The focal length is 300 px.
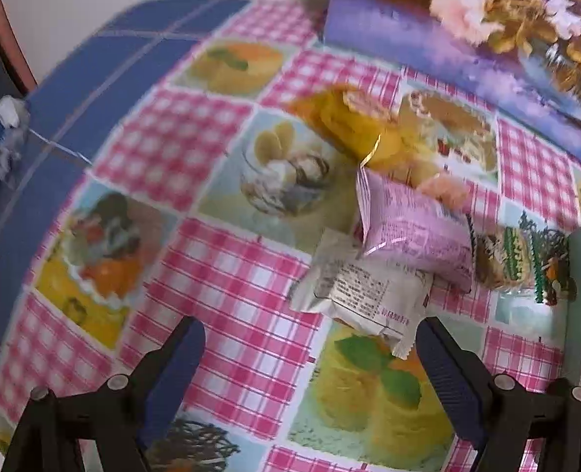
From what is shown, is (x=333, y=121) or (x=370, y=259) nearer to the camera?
(x=370, y=259)

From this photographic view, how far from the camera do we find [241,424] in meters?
0.17

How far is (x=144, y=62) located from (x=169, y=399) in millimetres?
404

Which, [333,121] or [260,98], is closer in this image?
[333,121]

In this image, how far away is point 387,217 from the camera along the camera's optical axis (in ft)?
0.55

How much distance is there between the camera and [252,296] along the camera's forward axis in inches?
7.92

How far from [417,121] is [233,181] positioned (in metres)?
0.19

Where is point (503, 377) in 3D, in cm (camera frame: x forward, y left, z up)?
(6.5, -6.2, -4.2)

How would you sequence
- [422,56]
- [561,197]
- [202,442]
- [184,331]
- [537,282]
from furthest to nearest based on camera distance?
[422,56] → [561,197] → [537,282] → [202,442] → [184,331]

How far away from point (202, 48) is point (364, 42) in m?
0.20

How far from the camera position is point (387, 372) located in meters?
0.18

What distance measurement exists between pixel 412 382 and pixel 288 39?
39.4cm

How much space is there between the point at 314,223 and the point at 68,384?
0.24m

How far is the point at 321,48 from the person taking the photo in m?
0.32

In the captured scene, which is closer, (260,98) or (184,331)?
(184,331)

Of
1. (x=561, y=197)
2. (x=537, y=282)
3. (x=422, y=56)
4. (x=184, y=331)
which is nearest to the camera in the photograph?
(x=184, y=331)

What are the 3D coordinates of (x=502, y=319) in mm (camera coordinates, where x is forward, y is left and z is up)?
(189, -166, -66)

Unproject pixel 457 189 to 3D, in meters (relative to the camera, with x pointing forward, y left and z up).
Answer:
(0.199, -0.124, 0.035)

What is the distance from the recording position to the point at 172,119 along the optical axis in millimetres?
270

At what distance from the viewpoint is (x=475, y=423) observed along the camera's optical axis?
0.186 ft

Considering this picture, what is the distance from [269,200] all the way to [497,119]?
0.934 ft

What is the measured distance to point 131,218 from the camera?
0.23 meters

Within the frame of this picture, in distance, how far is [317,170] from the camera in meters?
0.24
